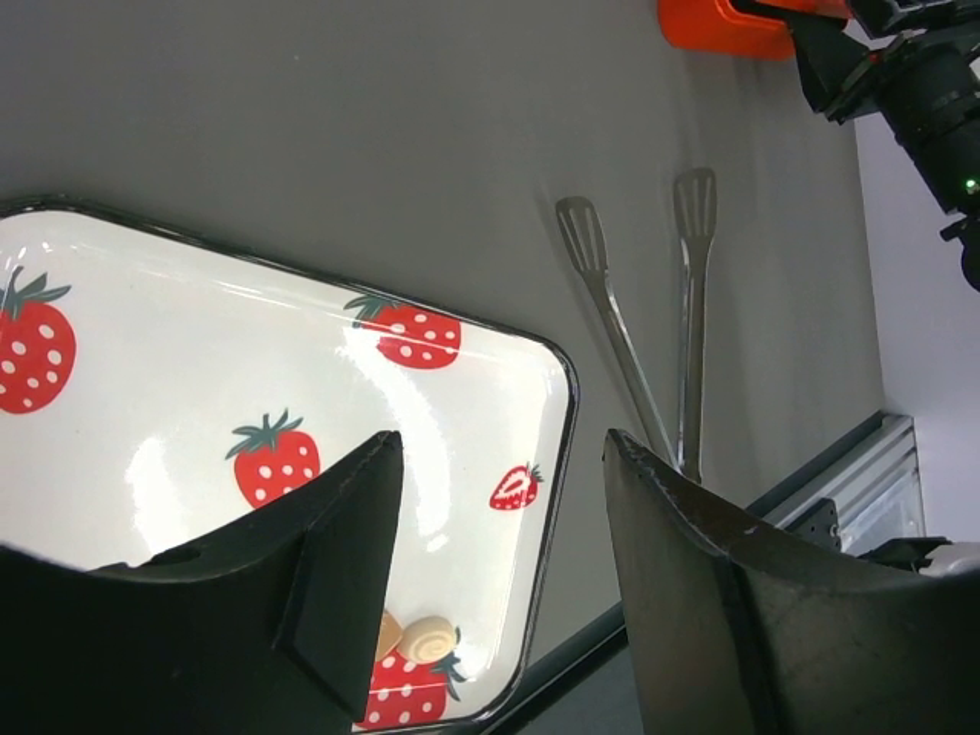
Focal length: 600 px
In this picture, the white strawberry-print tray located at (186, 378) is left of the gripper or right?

left

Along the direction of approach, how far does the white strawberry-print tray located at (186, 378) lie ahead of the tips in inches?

It's 4 inches.

